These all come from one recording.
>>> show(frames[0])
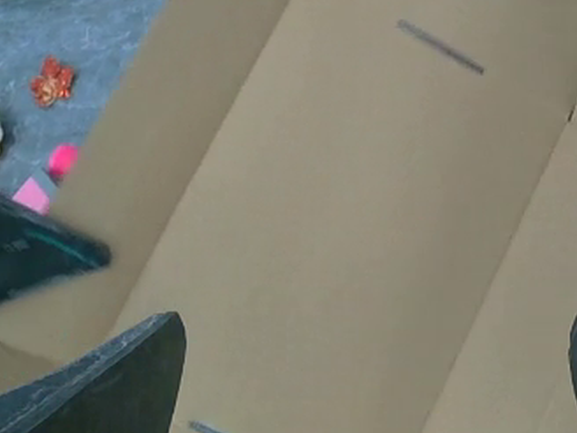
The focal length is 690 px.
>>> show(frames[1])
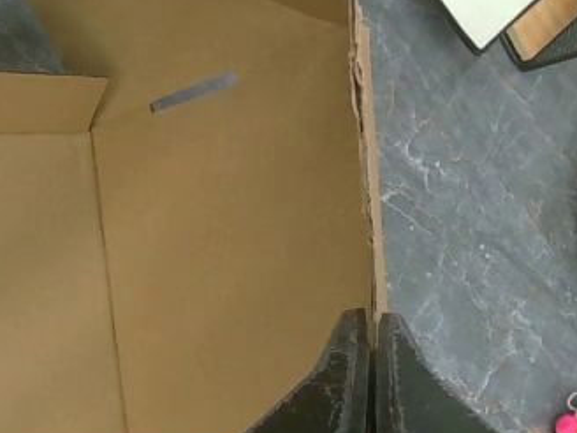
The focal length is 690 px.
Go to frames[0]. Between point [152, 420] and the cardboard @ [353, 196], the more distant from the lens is the cardboard @ [353, 196].
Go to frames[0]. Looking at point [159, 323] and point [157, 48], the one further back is point [157, 48].
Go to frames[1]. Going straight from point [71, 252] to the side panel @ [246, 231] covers 0.118 metres.
